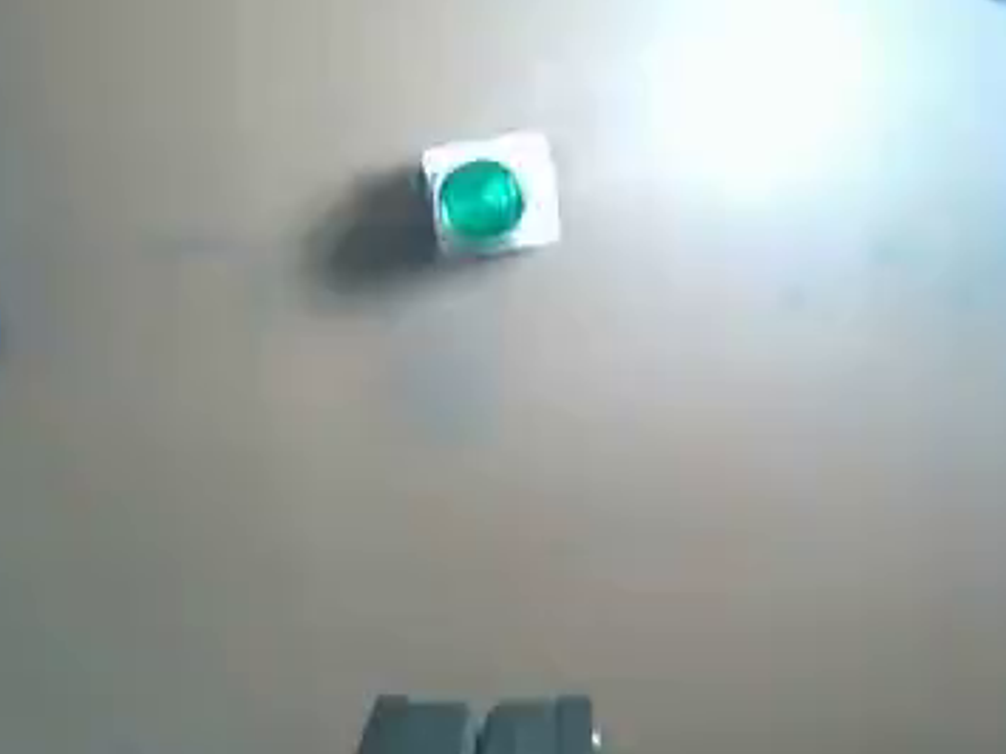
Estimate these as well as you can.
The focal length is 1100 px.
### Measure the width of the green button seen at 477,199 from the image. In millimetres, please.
22 millimetres

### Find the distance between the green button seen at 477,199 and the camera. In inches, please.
11.6 inches

